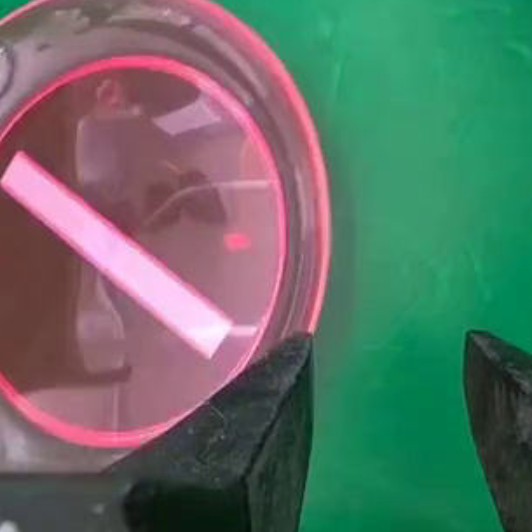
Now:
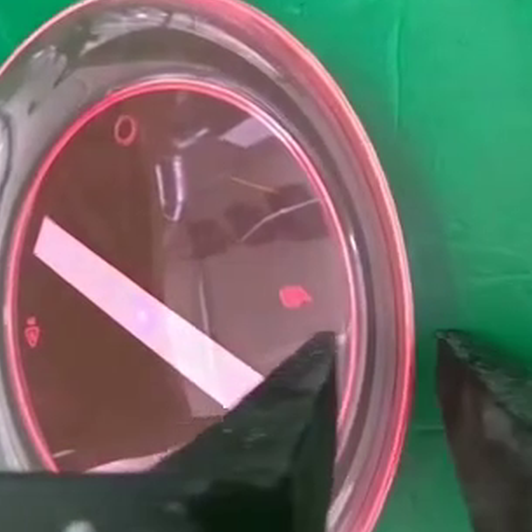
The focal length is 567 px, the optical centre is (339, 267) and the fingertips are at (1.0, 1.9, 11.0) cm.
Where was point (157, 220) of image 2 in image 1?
[124, 170]
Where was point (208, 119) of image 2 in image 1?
[183, 99]
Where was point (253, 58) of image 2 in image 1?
[236, 61]
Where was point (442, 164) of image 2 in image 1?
[359, 168]
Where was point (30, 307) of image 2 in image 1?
out of view
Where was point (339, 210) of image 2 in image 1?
[284, 190]
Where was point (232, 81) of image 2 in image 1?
[214, 75]
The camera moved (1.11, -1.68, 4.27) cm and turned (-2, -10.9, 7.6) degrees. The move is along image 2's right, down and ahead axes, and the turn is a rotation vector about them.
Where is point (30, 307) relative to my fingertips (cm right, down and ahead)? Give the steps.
Match in image 1: out of view, so can't triangulate
Estimated depth ≈ 16.3 cm
Right of the camera = (x - centre x) * depth / focal length = (30 - 339) * 16.3 / 567 = -8.9 cm
Down from the camera = (y - centre y) * depth / focal length = (307 - 267) * 16.3 / 567 = 1.1 cm
From the fingertips = (right, down, depth) - fingertips = (-8.9, 1.1, 16.3) - (1.0, 1.9, 11.0) = (-9.9, -0.8, 5.3) cm
Is that point where the fingertips would close? no
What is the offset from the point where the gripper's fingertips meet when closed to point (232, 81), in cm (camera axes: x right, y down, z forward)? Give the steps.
Match in image 1: (214, 75)
Lens distortion: small
Corrected for the turn = (214, 75) rotated by (2, 10.9, -7.6) degrees = (298, 69)
Disparity in x = 298 - 232 = 66 px
Pixels from centre = 298 - 339 = -41 px
Depth = (focal length * move right - pixels from centre * move ahead) / disparity = (567 * 1.11 - (-41) * 4.27) / 66 = (629.37 - (-175.07)) / 66 = 804.44 / 66 = 12.2 cm
Right of the camera = (x - centre x) * depth / focal length = (232 - 339) * 12.2 / 567 = -2.3 cm
Down from the camera = (y - centre y) * depth / focal length = (81 - 267) * 12.2 / 567 = -4.0 cm
From the fingertips = (right, down, depth) - fingertips = (-2.3, -4.0, 12.2) - (1.0, 1.9, 11.0) = (-3.3, -5.9, 1.2) cm
Is that point where the fingertips would close? no
